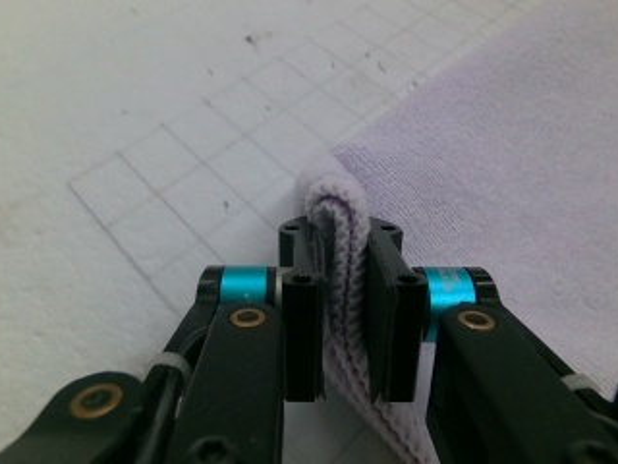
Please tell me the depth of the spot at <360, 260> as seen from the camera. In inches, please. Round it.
Maybe 4 in.
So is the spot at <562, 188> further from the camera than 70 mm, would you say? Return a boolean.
true
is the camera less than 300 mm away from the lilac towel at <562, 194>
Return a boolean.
true
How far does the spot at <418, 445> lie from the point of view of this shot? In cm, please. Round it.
Maybe 9 cm.
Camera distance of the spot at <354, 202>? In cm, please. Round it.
Its depth is about 10 cm.
